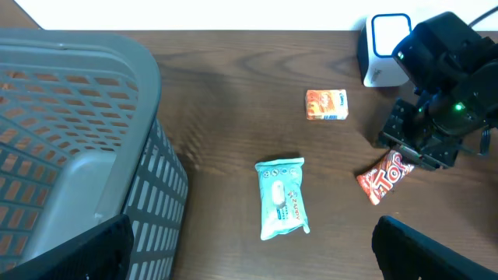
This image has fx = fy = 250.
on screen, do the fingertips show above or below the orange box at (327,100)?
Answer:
below
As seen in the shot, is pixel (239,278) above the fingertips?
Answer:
no
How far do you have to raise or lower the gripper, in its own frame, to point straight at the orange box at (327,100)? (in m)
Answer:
down 0.069 metres
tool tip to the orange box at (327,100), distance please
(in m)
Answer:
~0.423 metres
